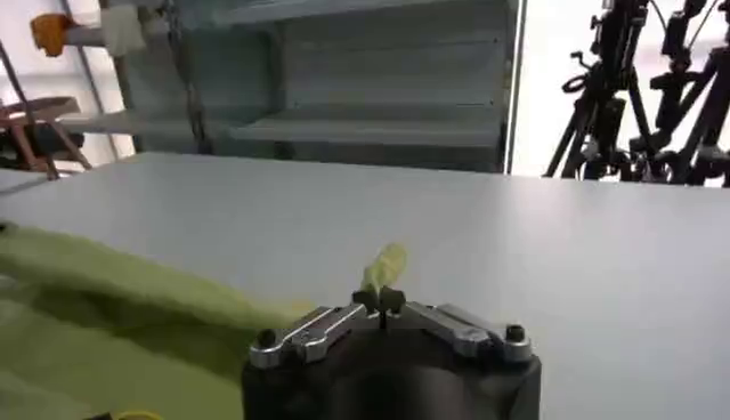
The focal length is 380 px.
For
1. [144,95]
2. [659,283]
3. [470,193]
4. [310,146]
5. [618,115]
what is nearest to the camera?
[659,283]

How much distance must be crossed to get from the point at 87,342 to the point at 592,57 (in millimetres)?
1238

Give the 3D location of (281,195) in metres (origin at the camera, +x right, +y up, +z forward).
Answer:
(-0.129, 0.032, 0.551)

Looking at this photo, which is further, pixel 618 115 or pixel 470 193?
pixel 618 115

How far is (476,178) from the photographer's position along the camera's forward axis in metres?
0.556

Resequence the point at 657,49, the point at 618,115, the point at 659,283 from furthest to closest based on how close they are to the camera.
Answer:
the point at 657,49 → the point at 618,115 → the point at 659,283

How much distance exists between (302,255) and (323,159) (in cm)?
122.6

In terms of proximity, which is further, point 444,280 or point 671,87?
point 671,87

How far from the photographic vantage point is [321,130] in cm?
119.4

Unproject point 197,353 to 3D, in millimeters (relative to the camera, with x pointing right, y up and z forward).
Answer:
(-123, -97, 270)

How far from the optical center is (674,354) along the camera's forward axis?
0.249m

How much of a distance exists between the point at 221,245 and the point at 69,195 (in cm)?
39.6

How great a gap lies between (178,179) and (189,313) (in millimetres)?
439

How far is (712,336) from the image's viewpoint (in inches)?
10.27

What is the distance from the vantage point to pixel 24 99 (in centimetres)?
152.4

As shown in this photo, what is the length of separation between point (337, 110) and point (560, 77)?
30.68 inches

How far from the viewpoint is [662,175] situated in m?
1.001

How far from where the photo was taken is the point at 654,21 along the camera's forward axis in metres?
1.138

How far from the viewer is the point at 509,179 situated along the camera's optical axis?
54.2 cm

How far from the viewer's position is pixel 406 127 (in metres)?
1.128

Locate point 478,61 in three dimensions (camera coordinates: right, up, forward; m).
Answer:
(0.363, 0.520, 1.253)

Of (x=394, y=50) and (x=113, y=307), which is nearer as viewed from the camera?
(x=113, y=307)

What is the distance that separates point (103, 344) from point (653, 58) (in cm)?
151.9
